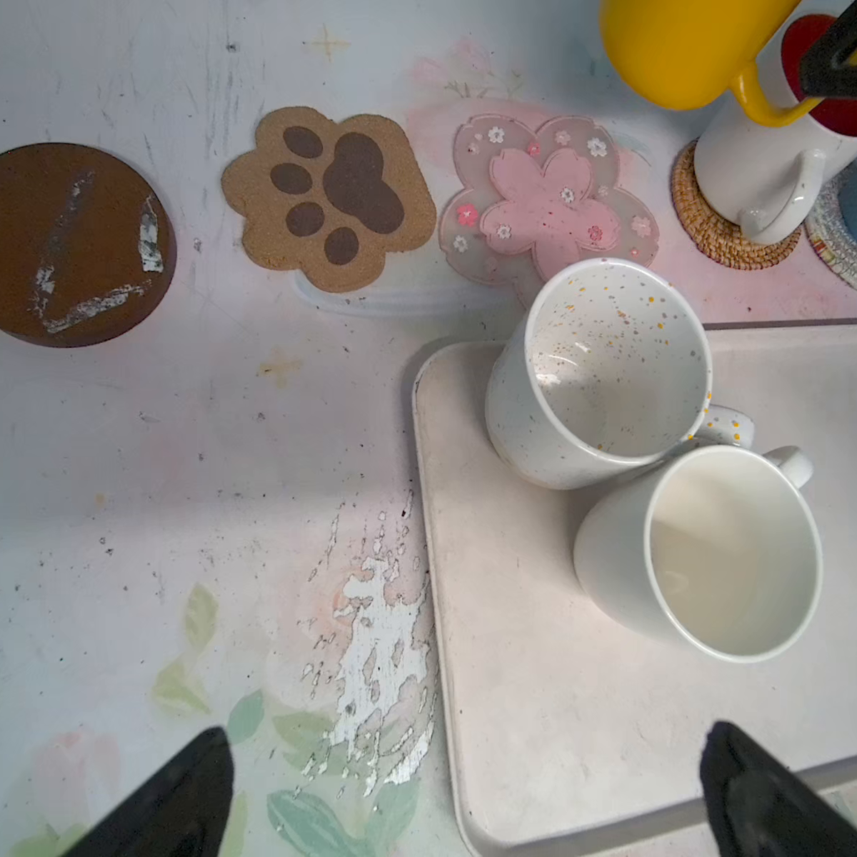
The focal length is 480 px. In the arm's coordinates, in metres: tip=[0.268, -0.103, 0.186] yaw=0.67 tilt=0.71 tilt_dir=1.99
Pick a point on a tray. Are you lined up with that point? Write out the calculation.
Tray: at (580, 709)
Spot straight below the gripper: (403, 625)
Gap right in the picture ~ 0.100 m
Gap up in the picture ~ -0.045 m
Picture right, in the arm's axes = (cos(yaw), sin(yaw)) = (cos(0.67), sin(0.67)) = (0.784, 0.621)
Picture up, in the arm's axes = (-sin(yaw), cos(yaw)) = (-0.621, 0.784)
Move = gap right * picture right + gap up * picture up = 0.100 * (0.784, 0.621) + (-0.045) * (-0.621, 0.784) = (0.106, 0.027) m
Target = tip + move = (0.268, -0.103) + (0.106, 0.027) = (0.374, -0.076) m
Distance to move = sqrt(0.106**2 + 0.027**2) = 0.109 m
Lined up (within 0.02 m)? 0.109 >= 0.02, so no
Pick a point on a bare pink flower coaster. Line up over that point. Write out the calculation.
Bare pink flower coaster: at (542, 209)
Spot straight below the gripper: (403, 625)
Gap right in the picture ~ 0.088 m
Gap up in the picture ~ 0.251 m
Picture right, in the arm's axes = (cos(yaw), sin(yaw)) = (cos(0.67), sin(0.67)) = (0.784, 0.621)
Picture up, in the arm's axes = (-sin(yaw), cos(yaw)) = (-0.621, 0.784)
Move = gap right * picture right + gap up * picture up = 0.088 * (0.784, 0.621) + 0.251 * (-0.621, 0.784) = (-0.087, 0.251) m
Target = tip + move = (0.268, -0.103) + (-0.087, 0.251) = (0.181, 0.148) m
Distance to move = sqrt((-0.087)**2 + 0.251**2) = 0.266 m
Lined up before the move (within 0.02 m)? 0.266 >= 0.02, so no
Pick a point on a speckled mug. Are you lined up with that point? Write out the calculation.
Speckled mug: at (599, 385)
Spot straight below the gripper: (403, 625)
Gap right in the picture ~ 0.116 m
Gap up in the picture ~ 0.130 m
Picture right, in the arm's axes = (cos(yaw), sin(yaw)) = (cos(0.67), sin(0.67)) = (0.784, 0.621)
Picture up, in the arm's axes = (-sin(yaw), cos(yaw)) = (-0.621, 0.784)
Move = gap right * picture right + gap up * picture up = 0.116 * (0.784, 0.621) + 0.130 * (-0.621, 0.784) = (0.010, 0.174) m
Target = tip + move = (0.268, -0.103) + (0.010, 0.174) = (0.278, 0.071) m
Distance to move = sqrt(0.010**2 + 0.174**2) = 0.174 m
Lined up (within 0.02 m)? 0.174 >= 0.02, so no
